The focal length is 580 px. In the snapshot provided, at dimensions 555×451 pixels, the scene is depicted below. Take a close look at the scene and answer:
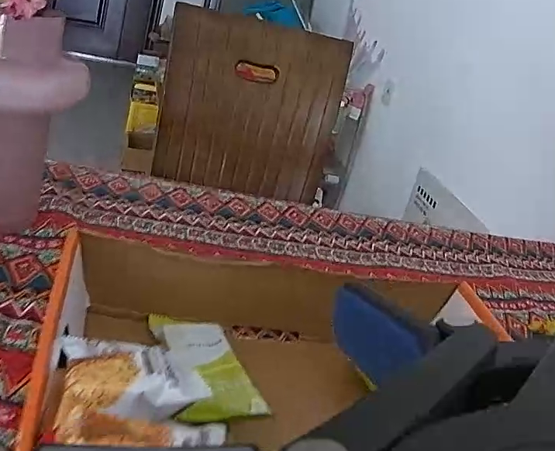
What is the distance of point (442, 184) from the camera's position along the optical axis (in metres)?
1.59

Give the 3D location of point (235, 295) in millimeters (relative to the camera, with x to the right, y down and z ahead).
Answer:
(-32, 54, 446)

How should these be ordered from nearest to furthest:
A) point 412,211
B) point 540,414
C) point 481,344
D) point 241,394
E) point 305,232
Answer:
point 540,414 → point 481,344 → point 241,394 → point 305,232 → point 412,211

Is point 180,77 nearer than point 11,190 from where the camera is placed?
No

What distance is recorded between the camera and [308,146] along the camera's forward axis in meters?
1.28

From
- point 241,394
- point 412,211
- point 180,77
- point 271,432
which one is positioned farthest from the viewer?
point 412,211

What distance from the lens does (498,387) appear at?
0.09 metres

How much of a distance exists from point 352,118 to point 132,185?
1.64 meters

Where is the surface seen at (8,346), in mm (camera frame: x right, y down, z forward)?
(-180, 88, 362)

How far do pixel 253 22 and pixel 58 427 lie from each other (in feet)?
3.59

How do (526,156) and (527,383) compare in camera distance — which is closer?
(527,383)

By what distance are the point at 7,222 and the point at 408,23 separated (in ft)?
5.69

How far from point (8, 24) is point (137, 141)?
1.94m

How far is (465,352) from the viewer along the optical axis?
9.0cm

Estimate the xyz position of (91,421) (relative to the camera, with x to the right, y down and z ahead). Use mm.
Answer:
(-69, 79, 210)

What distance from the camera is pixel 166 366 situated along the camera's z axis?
27.7cm

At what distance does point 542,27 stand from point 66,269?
4.090ft

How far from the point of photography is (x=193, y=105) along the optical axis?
1.20 m

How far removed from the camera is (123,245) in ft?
1.33

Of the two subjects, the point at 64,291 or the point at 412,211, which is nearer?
the point at 64,291

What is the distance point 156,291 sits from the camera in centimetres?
42.9

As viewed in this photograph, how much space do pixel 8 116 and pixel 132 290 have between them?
18.1 cm

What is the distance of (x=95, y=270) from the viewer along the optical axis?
411mm
